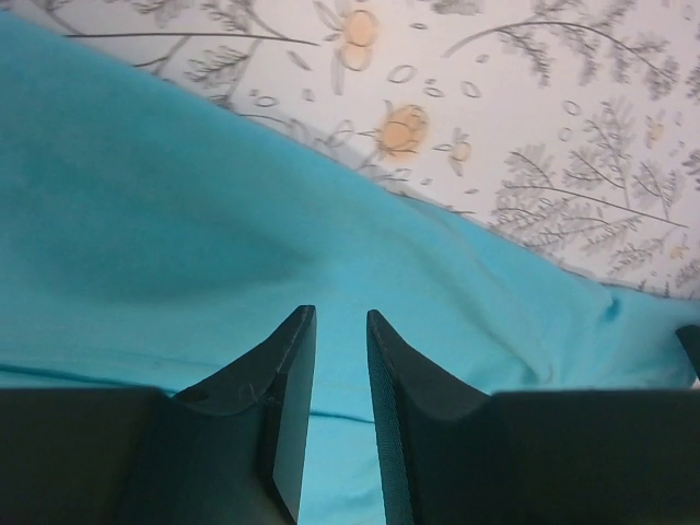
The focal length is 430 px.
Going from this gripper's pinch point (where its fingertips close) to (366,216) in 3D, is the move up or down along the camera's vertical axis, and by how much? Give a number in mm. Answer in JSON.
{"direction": "up", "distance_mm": 38}

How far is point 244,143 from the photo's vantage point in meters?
0.136

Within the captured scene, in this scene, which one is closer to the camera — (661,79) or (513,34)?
(513,34)

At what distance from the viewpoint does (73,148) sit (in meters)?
0.120

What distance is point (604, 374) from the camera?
30.8cm

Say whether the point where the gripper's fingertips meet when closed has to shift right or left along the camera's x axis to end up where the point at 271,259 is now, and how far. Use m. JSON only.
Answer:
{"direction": "left", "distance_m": 0.025}

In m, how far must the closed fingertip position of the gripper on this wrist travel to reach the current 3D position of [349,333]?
0.048

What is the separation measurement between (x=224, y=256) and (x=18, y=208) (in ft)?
0.203

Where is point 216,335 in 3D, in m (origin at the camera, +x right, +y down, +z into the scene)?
(-0.049, 0.027, 0.167)

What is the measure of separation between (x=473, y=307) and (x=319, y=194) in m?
0.110

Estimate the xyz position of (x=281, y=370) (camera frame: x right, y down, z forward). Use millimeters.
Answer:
(-13, 22, 90)

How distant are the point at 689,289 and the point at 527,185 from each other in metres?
0.210

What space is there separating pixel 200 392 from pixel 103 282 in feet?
0.286

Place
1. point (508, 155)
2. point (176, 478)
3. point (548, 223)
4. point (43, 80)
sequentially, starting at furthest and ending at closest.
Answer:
point (548, 223), point (508, 155), point (43, 80), point (176, 478)

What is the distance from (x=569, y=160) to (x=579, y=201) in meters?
0.028

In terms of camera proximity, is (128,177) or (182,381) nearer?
(128,177)

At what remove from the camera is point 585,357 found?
28.9 cm

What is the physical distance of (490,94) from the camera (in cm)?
16.6

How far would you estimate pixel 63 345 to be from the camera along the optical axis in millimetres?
145

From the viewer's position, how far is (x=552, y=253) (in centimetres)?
22.9

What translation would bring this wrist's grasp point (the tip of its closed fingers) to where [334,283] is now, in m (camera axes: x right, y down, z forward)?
(-0.002, -0.011, 0.030)

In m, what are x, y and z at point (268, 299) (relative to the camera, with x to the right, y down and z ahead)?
(-0.029, 0.013, 0.170)

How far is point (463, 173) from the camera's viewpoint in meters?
0.180

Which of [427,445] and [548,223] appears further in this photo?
[548,223]

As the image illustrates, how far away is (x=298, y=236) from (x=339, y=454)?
0.439ft

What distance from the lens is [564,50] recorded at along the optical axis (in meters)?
0.169

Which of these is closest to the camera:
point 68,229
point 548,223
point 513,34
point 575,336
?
point 68,229
